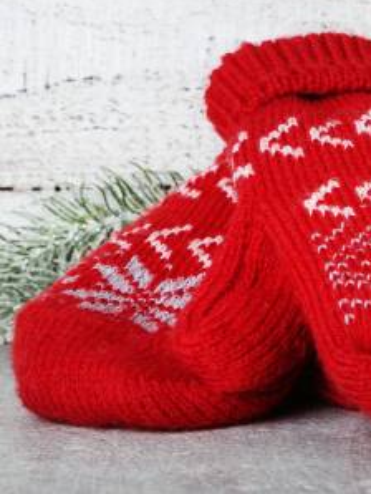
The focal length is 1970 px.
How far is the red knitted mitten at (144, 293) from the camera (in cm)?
65.0
